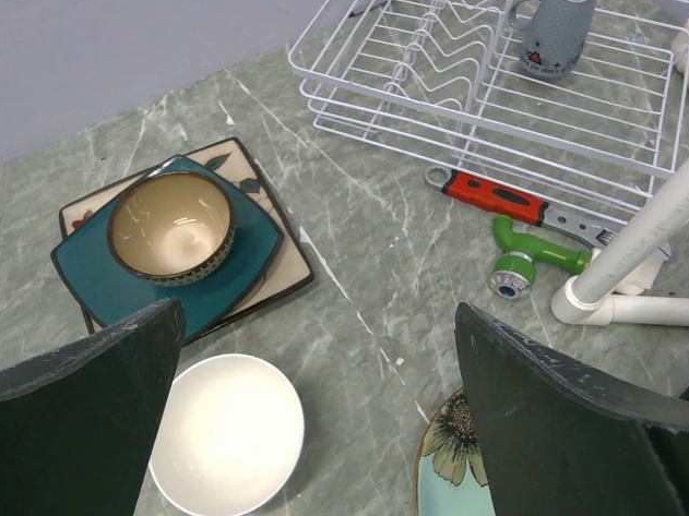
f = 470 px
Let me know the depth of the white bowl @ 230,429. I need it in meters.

0.388

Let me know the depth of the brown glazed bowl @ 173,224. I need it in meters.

0.458

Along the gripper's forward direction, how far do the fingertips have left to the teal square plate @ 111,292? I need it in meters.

0.168

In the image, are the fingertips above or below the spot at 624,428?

Above.

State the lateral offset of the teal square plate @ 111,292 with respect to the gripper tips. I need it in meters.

0.206 left

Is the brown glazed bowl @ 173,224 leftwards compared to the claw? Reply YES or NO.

YES.

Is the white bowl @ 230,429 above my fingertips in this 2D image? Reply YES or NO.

NO.

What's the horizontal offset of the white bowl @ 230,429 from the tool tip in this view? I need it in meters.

0.082 left

